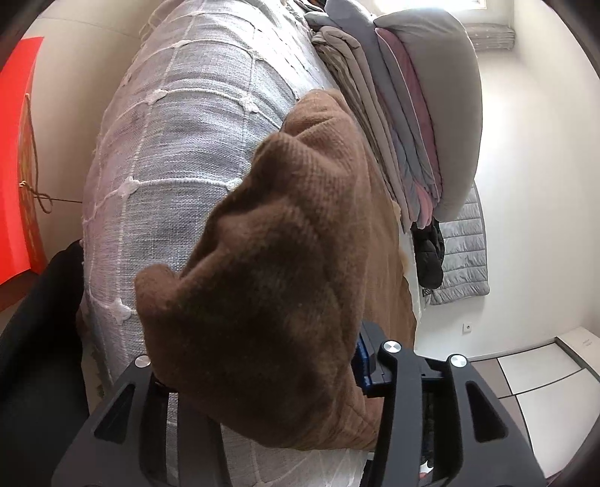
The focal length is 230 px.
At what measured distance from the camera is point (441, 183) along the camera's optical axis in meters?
0.792

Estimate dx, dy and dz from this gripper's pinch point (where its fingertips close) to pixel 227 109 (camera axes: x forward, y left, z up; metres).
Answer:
(0.013, 0.052, 0.134)

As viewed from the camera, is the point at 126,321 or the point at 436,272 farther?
the point at 436,272

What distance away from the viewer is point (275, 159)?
0.061 meters

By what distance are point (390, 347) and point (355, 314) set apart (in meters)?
0.026

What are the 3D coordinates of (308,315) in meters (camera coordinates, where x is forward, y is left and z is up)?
(0.062, -0.002, -0.019)

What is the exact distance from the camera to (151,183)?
11.2 centimetres

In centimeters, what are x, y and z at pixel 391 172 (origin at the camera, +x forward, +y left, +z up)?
(73.1, -31.6, 25.1)

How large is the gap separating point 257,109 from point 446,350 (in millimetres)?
2451

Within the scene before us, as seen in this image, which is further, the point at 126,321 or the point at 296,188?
the point at 126,321

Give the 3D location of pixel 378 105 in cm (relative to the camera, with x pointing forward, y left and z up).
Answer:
(57.3, -23.5, 41.4)

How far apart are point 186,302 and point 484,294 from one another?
7.726ft

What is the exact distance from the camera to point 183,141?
0.401 feet

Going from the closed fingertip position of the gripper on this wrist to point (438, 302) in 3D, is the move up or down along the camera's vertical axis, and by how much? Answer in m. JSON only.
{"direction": "down", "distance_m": 0.482}

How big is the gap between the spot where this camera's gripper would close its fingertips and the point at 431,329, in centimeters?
227.6

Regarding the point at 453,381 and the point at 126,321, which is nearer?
the point at 453,381

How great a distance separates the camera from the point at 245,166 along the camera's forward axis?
0.497 feet

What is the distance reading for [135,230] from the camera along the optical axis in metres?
0.107

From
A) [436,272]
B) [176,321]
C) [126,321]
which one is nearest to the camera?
[176,321]

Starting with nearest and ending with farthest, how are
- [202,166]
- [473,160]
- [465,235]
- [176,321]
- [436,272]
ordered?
[176,321], [202,166], [473,160], [436,272], [465,235]

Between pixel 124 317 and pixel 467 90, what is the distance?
82.9 centimetres

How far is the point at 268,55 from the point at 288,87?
0.046 m

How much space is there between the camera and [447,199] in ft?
2.769

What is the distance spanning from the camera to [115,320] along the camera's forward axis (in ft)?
0.326

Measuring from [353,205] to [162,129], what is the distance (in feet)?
0.428

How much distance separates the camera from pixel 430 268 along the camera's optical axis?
133.1 cm

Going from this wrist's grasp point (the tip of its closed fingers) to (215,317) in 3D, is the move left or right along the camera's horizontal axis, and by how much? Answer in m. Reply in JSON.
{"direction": "left", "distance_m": 0.020}
